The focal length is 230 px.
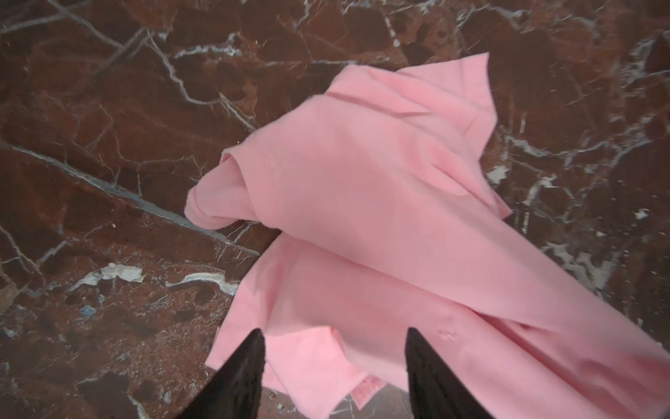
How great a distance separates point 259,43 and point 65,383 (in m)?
0.301

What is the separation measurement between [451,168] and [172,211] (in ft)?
0.715

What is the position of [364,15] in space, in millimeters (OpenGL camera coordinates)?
(28, 167, -217)

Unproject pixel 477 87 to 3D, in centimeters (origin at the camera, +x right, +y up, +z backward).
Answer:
(13.6, 10.7, -22.2)

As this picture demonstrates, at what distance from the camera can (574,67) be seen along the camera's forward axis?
0.769 ft

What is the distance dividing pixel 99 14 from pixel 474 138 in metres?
0.336

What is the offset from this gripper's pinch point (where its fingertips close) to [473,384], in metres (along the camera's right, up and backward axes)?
(0.068, -0.029, -0.019)

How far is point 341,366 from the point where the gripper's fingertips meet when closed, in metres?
0.087

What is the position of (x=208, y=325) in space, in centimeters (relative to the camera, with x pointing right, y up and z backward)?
(-10.3, -9.0, -19.4)

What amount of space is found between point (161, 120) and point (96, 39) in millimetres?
81

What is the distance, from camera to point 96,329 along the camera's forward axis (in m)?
0.186

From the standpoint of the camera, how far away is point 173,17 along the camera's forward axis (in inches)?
7.94

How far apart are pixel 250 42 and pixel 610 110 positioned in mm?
357

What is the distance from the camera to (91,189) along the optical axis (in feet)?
0.624

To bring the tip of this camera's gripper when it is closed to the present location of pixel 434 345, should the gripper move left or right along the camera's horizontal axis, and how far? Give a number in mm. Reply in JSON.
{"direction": "right", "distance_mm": 53}

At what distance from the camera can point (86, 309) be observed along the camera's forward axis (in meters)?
0.186

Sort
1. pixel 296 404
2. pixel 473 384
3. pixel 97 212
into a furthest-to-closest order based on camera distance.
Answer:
1. pixel 97 212
2. pixel 296 404
3. pixel 473 384

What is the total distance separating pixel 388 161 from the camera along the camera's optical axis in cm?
14.5

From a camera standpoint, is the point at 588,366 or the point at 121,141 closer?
the point at 588,366

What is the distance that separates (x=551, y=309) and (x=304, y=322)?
0.433 ft

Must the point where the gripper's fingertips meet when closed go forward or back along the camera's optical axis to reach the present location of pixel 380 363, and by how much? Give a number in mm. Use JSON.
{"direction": "forward", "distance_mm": 24}

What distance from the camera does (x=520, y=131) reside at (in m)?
0.226

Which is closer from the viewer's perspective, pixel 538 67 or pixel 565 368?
pixel 565 368

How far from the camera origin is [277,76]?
0.681 ft

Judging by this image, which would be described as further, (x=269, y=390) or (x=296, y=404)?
(x=269, y=390)

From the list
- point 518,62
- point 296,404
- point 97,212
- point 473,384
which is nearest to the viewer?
point 473,384

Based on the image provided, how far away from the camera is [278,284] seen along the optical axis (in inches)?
7.03
